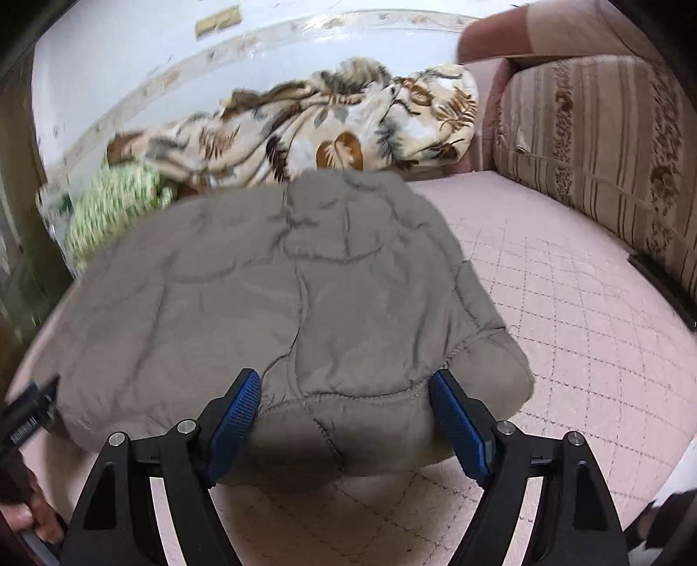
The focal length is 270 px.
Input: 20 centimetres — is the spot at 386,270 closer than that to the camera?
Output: yes
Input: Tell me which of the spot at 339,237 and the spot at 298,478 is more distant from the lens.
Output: spot at 339,237
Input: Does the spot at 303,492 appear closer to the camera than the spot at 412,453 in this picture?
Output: no
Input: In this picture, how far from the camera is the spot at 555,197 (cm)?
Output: 40.5
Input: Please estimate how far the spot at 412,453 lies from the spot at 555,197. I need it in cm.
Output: 58.8
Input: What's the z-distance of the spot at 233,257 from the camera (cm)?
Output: 16.8
